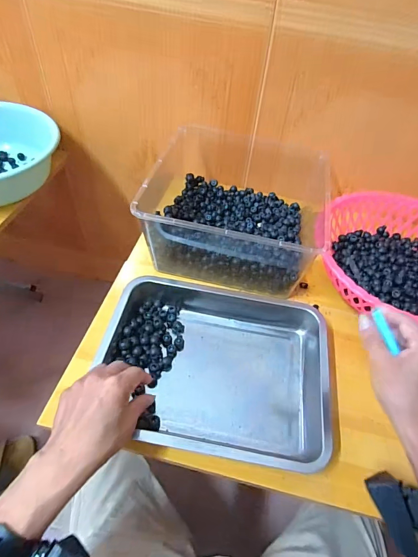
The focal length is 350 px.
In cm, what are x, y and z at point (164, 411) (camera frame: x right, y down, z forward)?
(-6.0, 18.0, 47.0)

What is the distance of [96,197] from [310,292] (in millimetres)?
649

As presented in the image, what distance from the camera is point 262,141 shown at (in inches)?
28.31

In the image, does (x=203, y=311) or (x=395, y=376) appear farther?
(x=203, y=311)

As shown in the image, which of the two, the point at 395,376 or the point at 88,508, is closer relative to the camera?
the point at 395,376

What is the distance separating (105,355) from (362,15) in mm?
650

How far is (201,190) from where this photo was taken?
2.456 feet

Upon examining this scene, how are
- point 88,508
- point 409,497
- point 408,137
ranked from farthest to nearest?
point 408,137
point 88,508
point 409,497

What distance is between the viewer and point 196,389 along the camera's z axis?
1.621ft

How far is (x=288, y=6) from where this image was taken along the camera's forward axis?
1.820 ft

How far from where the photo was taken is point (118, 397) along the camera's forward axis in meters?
0.367

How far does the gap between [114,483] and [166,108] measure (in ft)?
2.312

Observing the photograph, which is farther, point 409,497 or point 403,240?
point 403,240

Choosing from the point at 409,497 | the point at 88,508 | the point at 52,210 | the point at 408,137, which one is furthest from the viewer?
the point at 52,210

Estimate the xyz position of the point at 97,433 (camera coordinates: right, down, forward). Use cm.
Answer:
(-11.1, 15.5, 34.9)

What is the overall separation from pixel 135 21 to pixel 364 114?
44.4cm

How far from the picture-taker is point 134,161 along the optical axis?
0.825 m

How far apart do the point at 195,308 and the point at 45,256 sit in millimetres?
732

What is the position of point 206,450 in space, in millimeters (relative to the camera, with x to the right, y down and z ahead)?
(-2, 198, 399)

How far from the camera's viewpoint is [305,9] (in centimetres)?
55.4

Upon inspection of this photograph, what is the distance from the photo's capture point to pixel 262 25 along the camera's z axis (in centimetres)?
57.9

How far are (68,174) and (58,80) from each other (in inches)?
8.87

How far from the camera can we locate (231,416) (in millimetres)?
471
